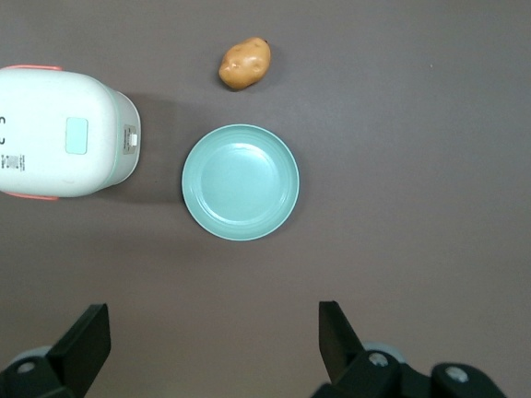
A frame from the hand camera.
**Question:** Which one is less deep in the scene, the orange-brown potato at 247,61 or the button at 76,126? Tell me briefly.
**Answer:** Going with the button.

**Question:** To pick up the orange-brown potato at 247,61, how wide is it across? I need it in inches. Tell me briefly.
**Answer:** Around 3.4 in, I'd say.

**Question:** Could a parallel gripper set to 5 in close around the mint-green plate at 241,176? True or false?
**Answer:** False

**Question:** In this picture, how far from the camera is the mint-green plate at 241,176? I need it in inches. Tell me briefly.
**Answer:** I'd estimate 24.3 in.

